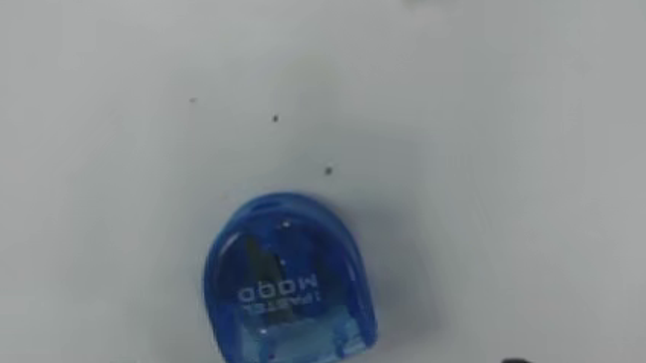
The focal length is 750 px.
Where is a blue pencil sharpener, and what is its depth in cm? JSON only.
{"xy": [288, 284], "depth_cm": 16.5}
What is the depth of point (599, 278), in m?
0.180
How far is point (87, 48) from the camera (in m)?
0.173
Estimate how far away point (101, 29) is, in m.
0.172
